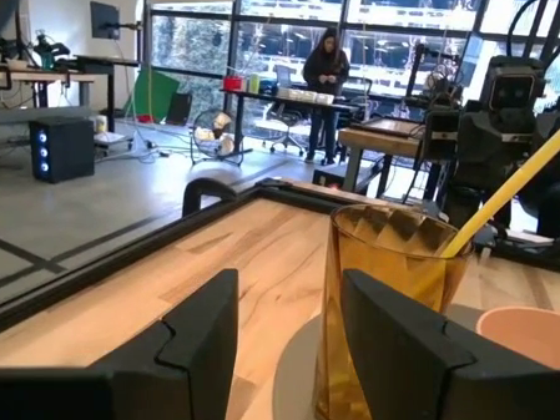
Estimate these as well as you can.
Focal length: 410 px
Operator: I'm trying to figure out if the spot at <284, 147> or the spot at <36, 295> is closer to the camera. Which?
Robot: the spot at <36, 295>
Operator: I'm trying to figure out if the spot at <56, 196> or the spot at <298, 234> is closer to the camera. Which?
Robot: the spot at <298, 234>
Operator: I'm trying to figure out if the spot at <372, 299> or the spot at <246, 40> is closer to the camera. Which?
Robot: the spot at <372, 299>
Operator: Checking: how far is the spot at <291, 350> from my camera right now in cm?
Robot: around 37.7 cm
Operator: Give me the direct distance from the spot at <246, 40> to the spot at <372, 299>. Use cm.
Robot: around 533.5 cm
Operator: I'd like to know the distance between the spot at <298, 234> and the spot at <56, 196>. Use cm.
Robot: around 288.5 cm
